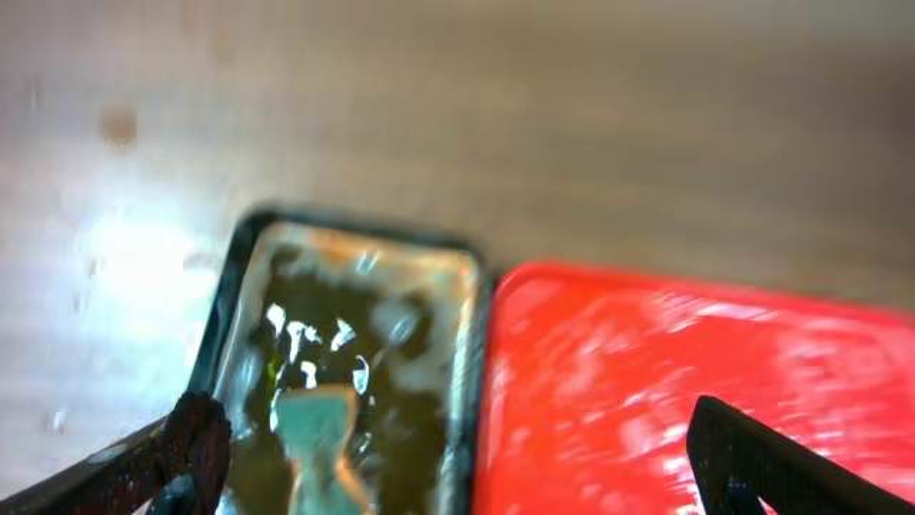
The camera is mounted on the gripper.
From the wrist camera, does the dark pan at 358,329 show up left or right of the gripper? left
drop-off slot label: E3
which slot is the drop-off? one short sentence The drop-off slot is E3.
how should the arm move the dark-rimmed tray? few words keep it level, move slowly
Give the along-axis distance from the fingertip plane to the dark pan at 358,329. [centimetres] 21.8 centimetres ahead.
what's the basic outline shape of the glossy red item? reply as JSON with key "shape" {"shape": "rectangle with rounded corners"}
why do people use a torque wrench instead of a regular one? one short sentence It lets you tighten a bolt to a set torque so it isn't too loose or too tight.
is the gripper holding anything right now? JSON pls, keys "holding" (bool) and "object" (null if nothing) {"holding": false, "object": null}
